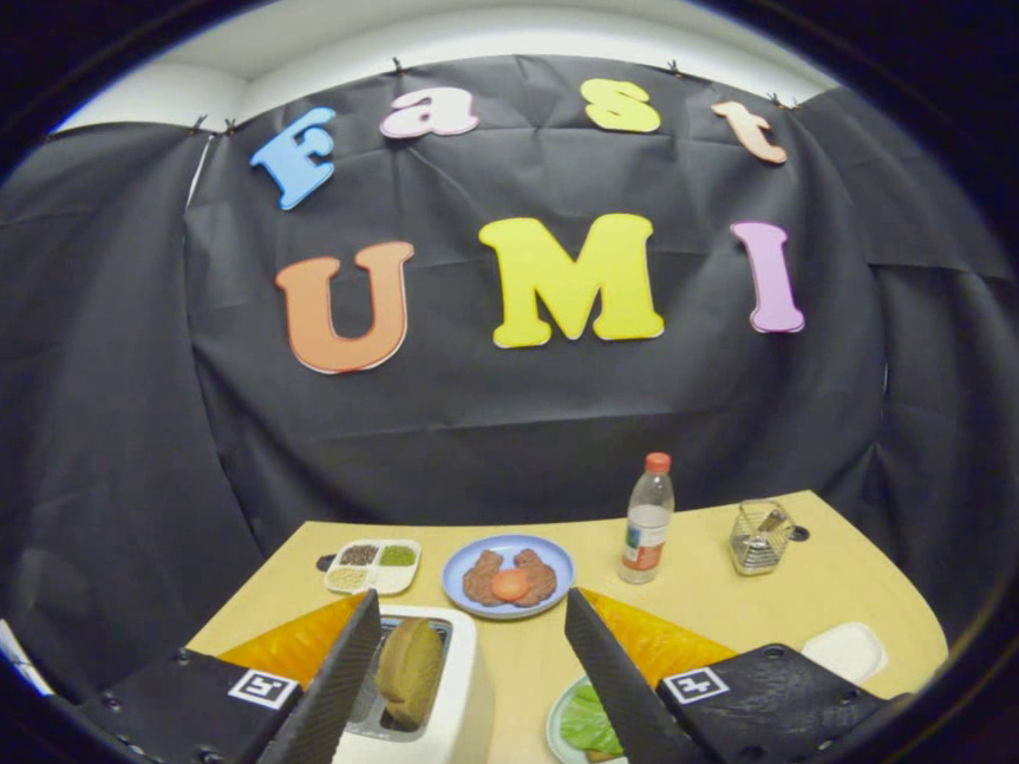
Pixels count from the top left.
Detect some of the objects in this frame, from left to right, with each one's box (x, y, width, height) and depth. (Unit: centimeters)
1. white divided tray: [325, 538, 97, 57]; 59.9 cm
2. blue plate: [442, 534, 133, 86]; 63.9 cm
3. brown meat: [463, 549, 41, 58]; 54.8 cm
4. yellow letter: [479, 214, 185, 134]; 69.1 cm
5. tomato slice: [490, 569, 39, 33]; 51.9 cm
6. brown meat: [514, 549, 43, 59]; 53.5 cm
7. plastic bottle: [619, 452, 55, 131]; 46.7 cm

